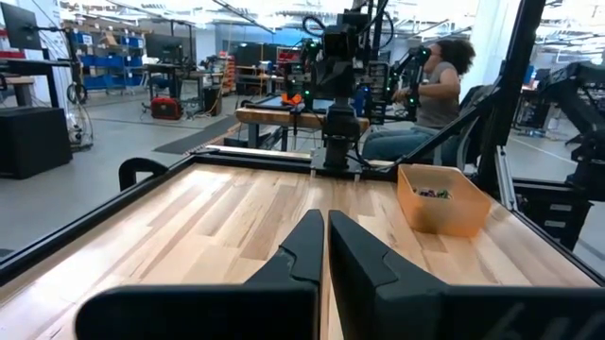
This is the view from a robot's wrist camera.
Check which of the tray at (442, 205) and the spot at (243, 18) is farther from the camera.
spot at (243, 18)

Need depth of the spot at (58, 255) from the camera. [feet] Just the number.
1.3

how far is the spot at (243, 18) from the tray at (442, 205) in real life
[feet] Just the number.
17.4

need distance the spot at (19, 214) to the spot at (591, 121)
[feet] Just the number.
9.6

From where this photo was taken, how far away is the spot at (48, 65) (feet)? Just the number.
11.3

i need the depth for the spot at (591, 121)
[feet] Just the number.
2.2

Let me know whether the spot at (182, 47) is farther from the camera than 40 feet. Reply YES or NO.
NO.

